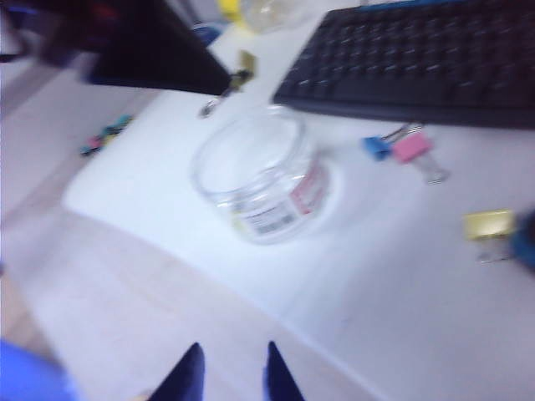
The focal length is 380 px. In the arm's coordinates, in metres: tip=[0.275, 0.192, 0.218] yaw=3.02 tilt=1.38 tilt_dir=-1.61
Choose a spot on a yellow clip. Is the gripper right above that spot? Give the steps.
Yellow clip: at (491, 223)
Going straight down, the gripper lands: below the image
Error right in the image ≈ 0.097 m
Error up in the image ≈ 0.119 m
Image right, in the arm's axes = (cos(yaw), sin(yaw)) = (cos(3.02), sin(3.02)) = (-0.993, 0.121)
Image up, in the arm's axes = (-sin(yaw), cos(yaw)) = (-0.121, -0.993)
Move = error right × image right + error up × image up = 0.097 × (-0.993, 0.121) + 0.119 × (-0.121, -0.993) = (-0.111, -0.106) m
Goal = tip + move = (0.275, 0.192) + (-0.111, -0.106) = (0.164, 0.086) m
Length of the move = √((-0.111)² + (-0.106)²) = 0.153 m
Lined up (within 0.02 m)? 0.153 ≥ 0.02, so no
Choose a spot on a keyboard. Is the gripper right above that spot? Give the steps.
Keyboard: at (452, 62)
Going straight down, the gripper lands: below the image
Error right in the image ≈ 0.122 m
Error up in the image ≈ 0.263 m
Image right, in the arm's axes = (cos(yaw), sin(yaw)) = (cos(3.02), sin(3.02)) = (-0.993, 0.121)
Image up, in the arm's axes = (-sin(yaw), cos(yaw)) = (-0.121, -0.993)
Move = error right × image right + error up × image up = 0.122 × (-0.993, 0.121) + 0.263 × (-0.121, -0.993) = (-0.153, -0.246) m
Goal = tip + move = (0.275, 0.192) + (-0.153, -0.246) = (0.122, -0.054) m
Length of the move = √((-0.153)² + (-0.246)²) = 0.290 m
Lined up (within 0.02 m)? 0.290 ≥ 0.02, so no
